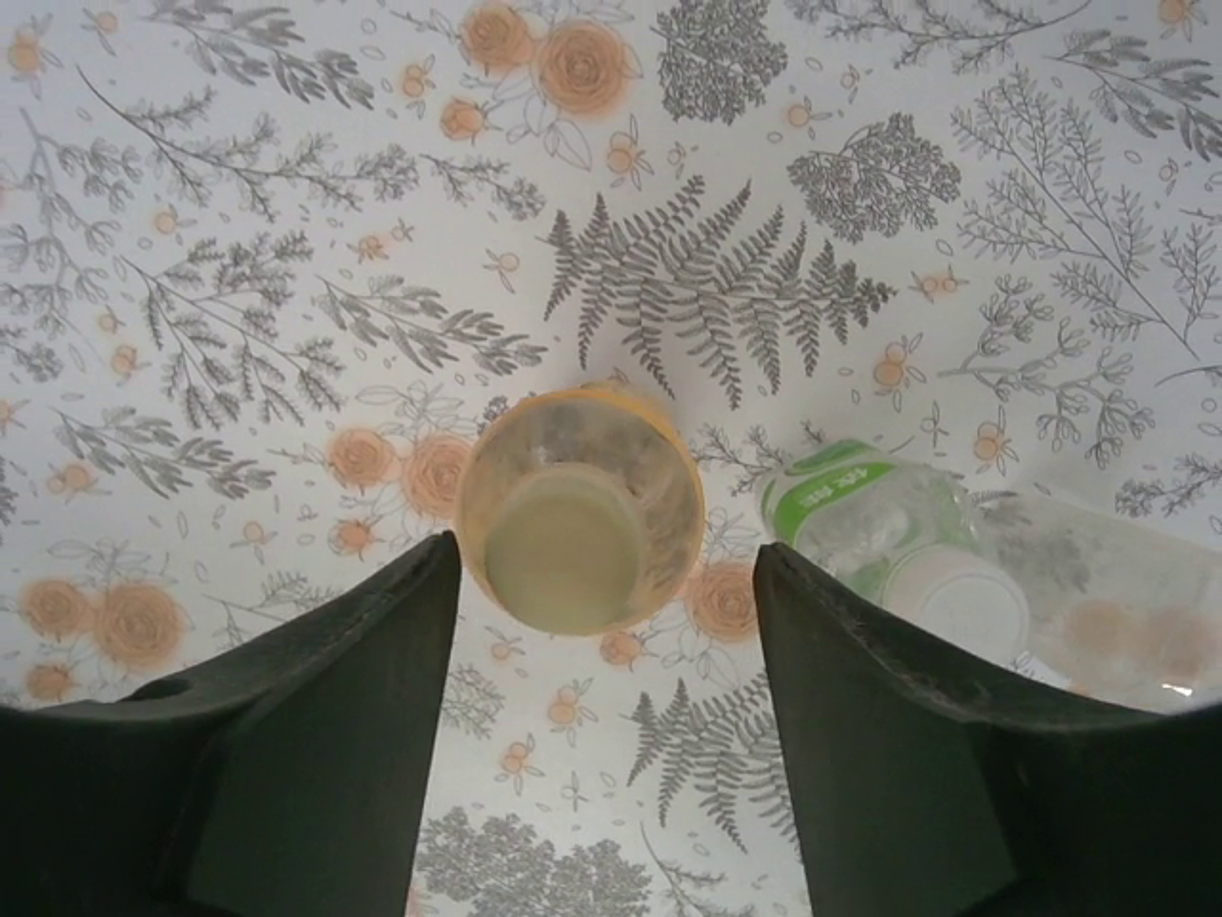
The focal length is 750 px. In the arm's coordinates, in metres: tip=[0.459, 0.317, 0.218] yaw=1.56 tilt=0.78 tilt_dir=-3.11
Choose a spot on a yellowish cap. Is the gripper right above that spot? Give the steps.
Yellowish cap: pixel (568, 549)
Going straight down, the gripper lands at: (608, 542)
Error right in the picture ≈ -0.008 m
Error up in the picture ≈ -0.002 m
Picture right, in the arm's axes = (cos(yaw), sin(yaw)) = (cos(1.56), sin(1.56)) = (0.011, 1.000)
Picture up, in the arm's axes = (-sin(yaw), cos(yaw)) = (-1.000, 0.011)
Move = error right * picture right + error up * picture up = -0.008 * (0.011, 1.000) + (-0.002) * (-1.000, 0.011) = (0.002, -0.008) m
New position = tip + move = (0.459, 0.317) + (0.002, -0.008) = (0.461, 0.309) m
Distance to move = sqrt(0.002^2 + (-0.008)^2) = 0.008 m
Lined up (within 0.02 m)? 0.008 < 0.02, so yes
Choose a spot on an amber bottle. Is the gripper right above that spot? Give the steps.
Amber bottle: pixel (585, 509)
Going straight down, the gripper lands at: (608, 542)
Error right in the picture ≈ -0.005 m
Error up in the picture ≈ 0.007 m
Picture right, in the arm's axes = (cos(yaw), sin(yaw)) = (cos(1.56), sin(1.56)) = (0.011, 1.000)
Picture up, in the arm's axes = (-sin(yaw), cos(yaw)) = (-1.000, 0.011)
Move = error right * picture right + error up * picture up = -0.005 * (0.011, 1.000) + 0.007 * (-1.000, 0.011) = (-0.007, -0.005) m
New position = tip + move = (0.459, 0.317) + (-0.007, -0.005) = (0.452, 0.312) m
Distance to move = sqrt((-0.007)^2 + (-0.005)^2) = 0.009 m
Lined up (within 0.02 m)? 0.009 < 0.02, so yes
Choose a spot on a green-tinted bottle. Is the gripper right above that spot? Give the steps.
Green-tinted bottle: pixel (850, 514)
Going straight down, the gripper lands at: (608, 542)
Error right in the picture ≈ 0.075 m
Error up in the picture ≈ -0.009 m, ignoring height (the point only appears above the landing spot because of the viewpoint)
Picture right, in the arm's axes = (cos(yaw), sin(yaw)) = (cos(1.56), sin(1.56)) = (0.011, 1.000)
Picture up, in the arm's axes = (-sin(yaw), cos(yaw)) = (-1.000, 0.011)
Move = error right * picture right + error up * picture up = 0.075 * (0.011, 1.000) + (-0.009) * (-1.000, 0.011) = (0.010, 0.075) m
New position = tip + move = (0.459, 0.317) + (0.010, 0.075) = (0.469, 0.392) m
Distance to move = sqrt(0.010^2 + 0.075^2) = 0.076 m
Lined up (within 0.02 m)? 0.076 >= 0.02, so no
